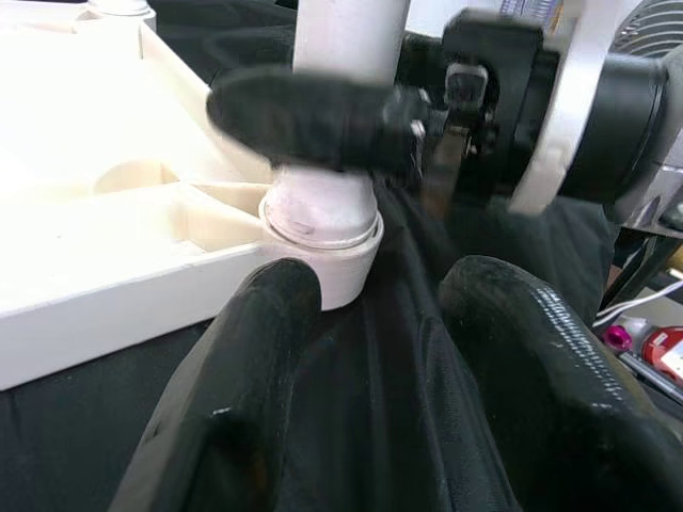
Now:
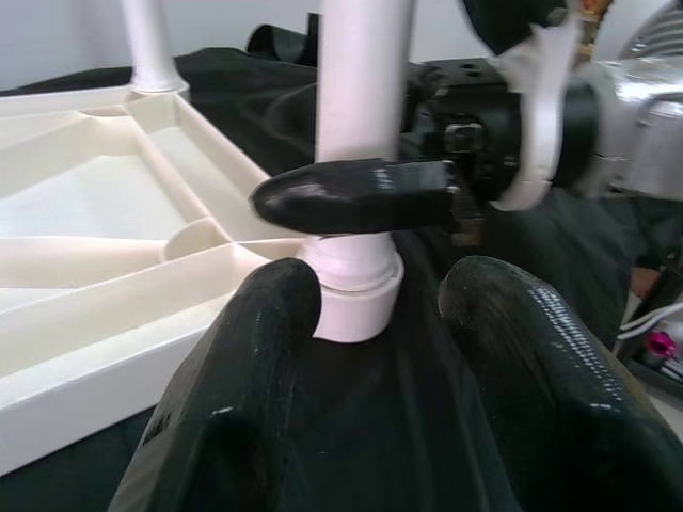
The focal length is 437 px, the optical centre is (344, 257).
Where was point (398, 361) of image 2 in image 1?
[365, 330]
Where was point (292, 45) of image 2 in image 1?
out of view
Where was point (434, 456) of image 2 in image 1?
[399, 437]
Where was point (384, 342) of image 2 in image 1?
[351, 309]
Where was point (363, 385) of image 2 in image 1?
[324, 354]
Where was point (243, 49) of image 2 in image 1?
out of view
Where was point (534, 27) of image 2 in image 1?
out of view
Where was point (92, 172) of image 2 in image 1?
[25, 91]
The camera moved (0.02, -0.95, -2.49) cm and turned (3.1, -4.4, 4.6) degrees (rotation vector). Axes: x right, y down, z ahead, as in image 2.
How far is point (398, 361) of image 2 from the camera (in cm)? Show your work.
Same point in image 1: (365, 330)
Lens distortion: small
Corrected for the turn = (365, 330) rotated by (-3.1, 4.4, -4.6) degrees = (406, 352)
Parallax in y = 352 - 361 = -9 px, too small to triangulate
Estimated depth ≈ 20.2 cm
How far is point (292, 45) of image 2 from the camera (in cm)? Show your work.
Same point in image 1: out of view, so can't triangulate
Estimated depth ≈ 52.1 cm
